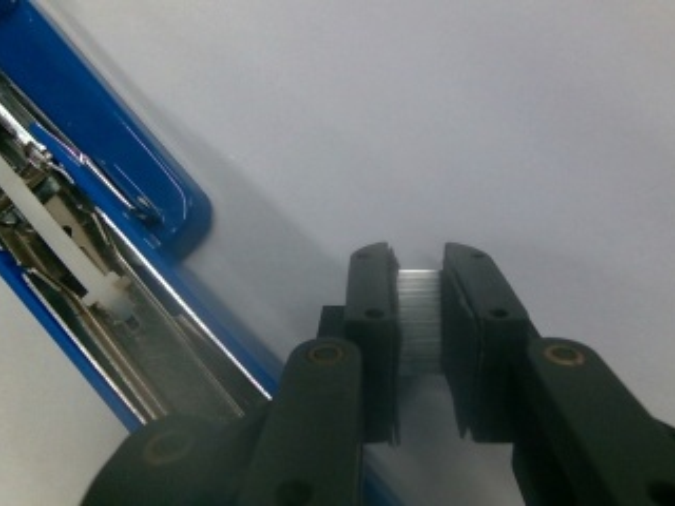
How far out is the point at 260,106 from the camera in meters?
0.13

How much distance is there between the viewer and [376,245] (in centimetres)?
9.7

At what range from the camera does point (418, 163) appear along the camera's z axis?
0.402ft

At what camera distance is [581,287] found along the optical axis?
111mm

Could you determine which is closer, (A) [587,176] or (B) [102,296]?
(B) [102,296]

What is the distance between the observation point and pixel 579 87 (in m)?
0.12

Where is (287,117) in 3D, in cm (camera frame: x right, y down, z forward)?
(-1.4, -3.8, 13.0)

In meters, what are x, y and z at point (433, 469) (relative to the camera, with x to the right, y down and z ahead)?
(0.024, 0.053, 0.110)

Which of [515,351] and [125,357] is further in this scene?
[125,357]

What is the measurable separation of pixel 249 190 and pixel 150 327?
0.05 meters

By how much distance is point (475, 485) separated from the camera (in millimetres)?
108

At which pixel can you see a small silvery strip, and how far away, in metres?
[418, 317], 0.089 metres

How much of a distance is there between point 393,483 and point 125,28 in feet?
0.49

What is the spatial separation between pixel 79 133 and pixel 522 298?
12.2cm

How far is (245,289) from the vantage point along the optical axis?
123mm

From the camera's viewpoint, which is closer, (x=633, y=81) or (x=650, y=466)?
(x=650, y=466)

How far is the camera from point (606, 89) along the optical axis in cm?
11.9

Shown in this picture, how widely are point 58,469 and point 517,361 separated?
11.9cm
